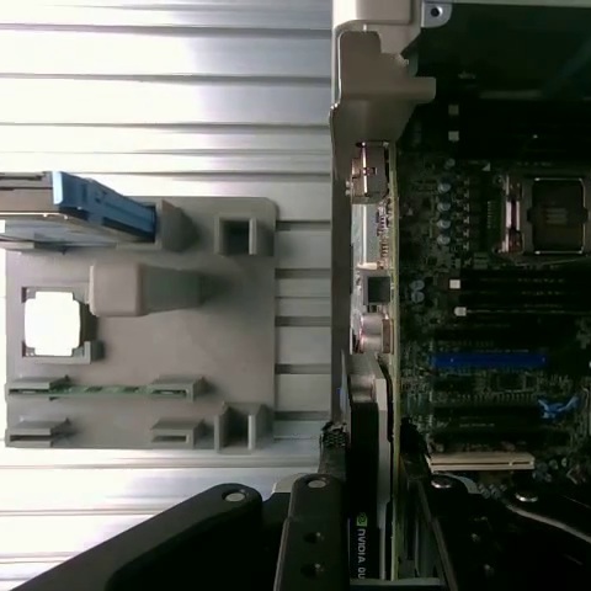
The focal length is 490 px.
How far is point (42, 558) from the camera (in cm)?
40.8
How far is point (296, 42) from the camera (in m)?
0.399
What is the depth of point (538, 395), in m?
0.397
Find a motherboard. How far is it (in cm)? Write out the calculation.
Location: (559, 253)
Edge pixels: (543, 481), (555, 104)
Span in pixels = √((555 − 543)² + (481 − 104)²) = 377 px
True span ≈ 30.5 cm
Depth = focal length × true span / span in pixels = 490 × 30.5 / 377 = 39.6 cm
